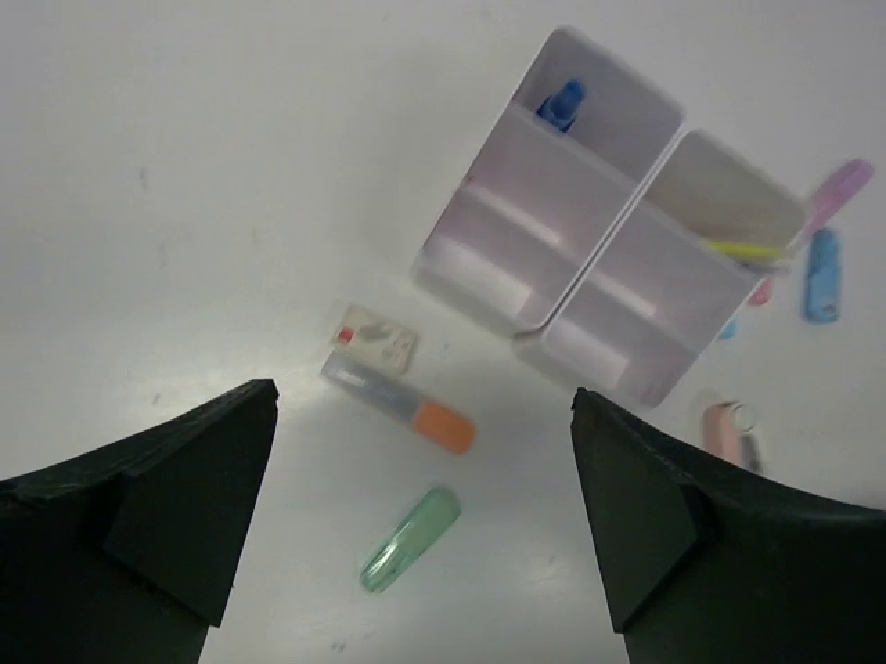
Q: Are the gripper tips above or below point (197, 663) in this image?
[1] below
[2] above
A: 2
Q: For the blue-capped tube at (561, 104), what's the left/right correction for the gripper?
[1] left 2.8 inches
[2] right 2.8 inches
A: 2
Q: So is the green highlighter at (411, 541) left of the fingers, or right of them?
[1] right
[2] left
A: 2
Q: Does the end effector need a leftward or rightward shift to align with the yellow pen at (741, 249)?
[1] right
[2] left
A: 1
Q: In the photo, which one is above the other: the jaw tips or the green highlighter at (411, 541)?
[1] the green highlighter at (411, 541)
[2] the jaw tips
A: 2
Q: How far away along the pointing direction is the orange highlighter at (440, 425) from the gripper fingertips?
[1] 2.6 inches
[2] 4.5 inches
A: 2
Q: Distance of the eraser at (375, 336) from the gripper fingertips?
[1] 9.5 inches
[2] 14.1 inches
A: 1
